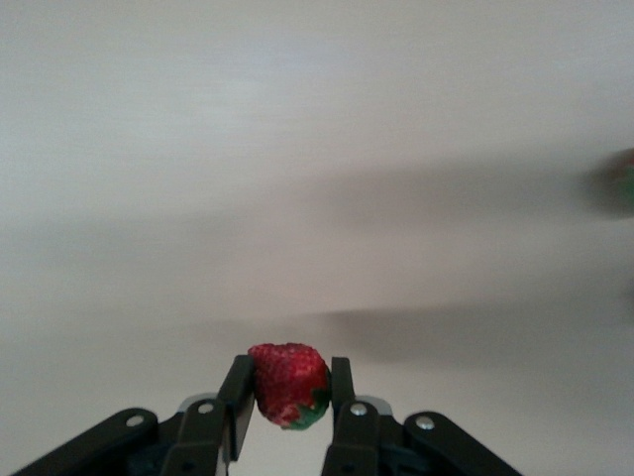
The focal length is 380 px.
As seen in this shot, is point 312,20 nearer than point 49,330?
Yes

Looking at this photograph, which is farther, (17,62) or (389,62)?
(17,62)

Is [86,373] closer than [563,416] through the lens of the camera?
No

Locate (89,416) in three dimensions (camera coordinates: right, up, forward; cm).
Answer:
(-15.5, -11.9, 25.5)

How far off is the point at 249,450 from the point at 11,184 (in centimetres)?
21.4

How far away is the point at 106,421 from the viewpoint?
110 mm

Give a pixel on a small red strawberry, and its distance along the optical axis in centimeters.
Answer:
(288, 384), 14.5 centimeters

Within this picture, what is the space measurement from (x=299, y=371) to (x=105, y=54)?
181 millimetres

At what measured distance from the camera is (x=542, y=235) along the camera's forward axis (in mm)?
183

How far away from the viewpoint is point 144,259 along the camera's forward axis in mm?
218

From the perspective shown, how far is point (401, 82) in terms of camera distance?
0.175 m

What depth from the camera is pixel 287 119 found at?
0.187 meters

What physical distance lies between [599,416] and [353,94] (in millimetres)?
212

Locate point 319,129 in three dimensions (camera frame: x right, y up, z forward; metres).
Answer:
(0.000, 0.053, 0.186)

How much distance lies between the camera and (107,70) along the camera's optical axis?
193 millimetres

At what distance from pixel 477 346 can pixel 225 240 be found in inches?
5.77

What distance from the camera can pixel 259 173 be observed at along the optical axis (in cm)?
19.6

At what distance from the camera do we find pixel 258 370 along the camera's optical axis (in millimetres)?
151
